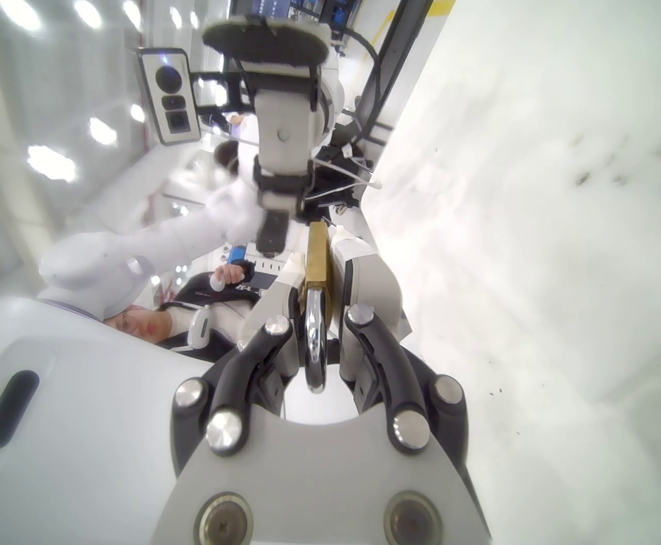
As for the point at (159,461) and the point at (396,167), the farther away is the point at (396,167).
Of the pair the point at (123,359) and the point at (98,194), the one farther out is the point at (98,194).
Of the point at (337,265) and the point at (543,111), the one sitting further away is the point at (543,111).
